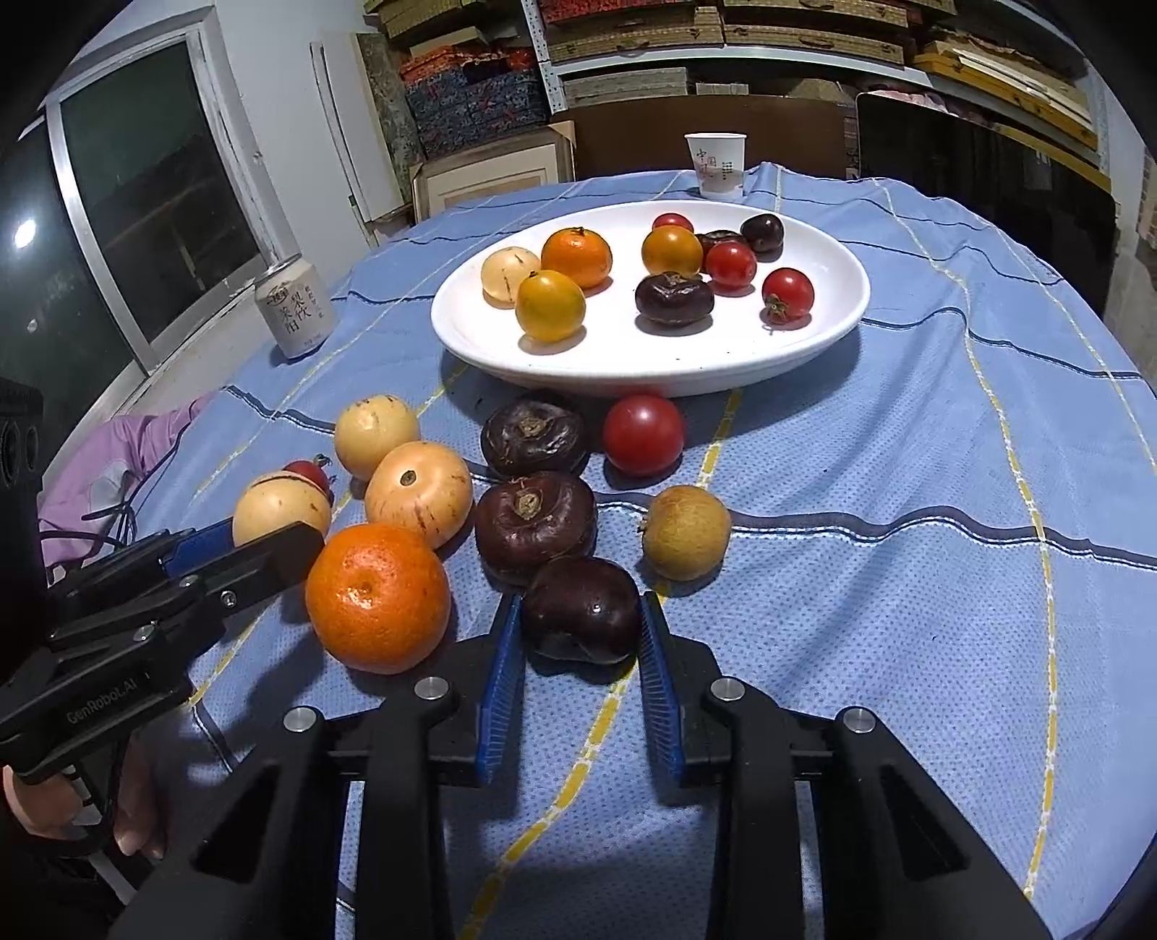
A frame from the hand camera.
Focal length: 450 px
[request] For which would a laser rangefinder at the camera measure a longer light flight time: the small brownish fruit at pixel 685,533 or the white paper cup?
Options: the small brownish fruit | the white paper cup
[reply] the white paper cup
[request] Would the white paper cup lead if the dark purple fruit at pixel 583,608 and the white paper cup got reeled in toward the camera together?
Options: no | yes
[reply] no
